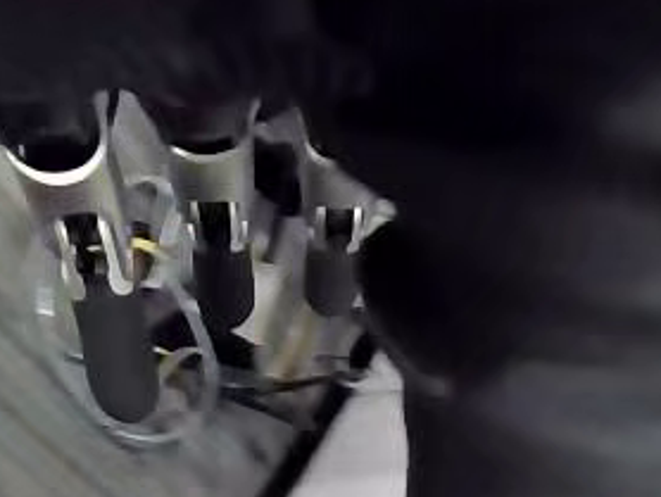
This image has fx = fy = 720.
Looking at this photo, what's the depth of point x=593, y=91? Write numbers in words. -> sixty-two millimetres
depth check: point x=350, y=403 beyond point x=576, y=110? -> yes
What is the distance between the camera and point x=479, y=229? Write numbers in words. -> seventy-three millimetres
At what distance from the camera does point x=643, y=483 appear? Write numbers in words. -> eighty-six millimetres
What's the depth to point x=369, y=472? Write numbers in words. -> eight hundred thirty-five millimetres
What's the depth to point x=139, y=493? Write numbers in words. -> eight hundred three millimetres
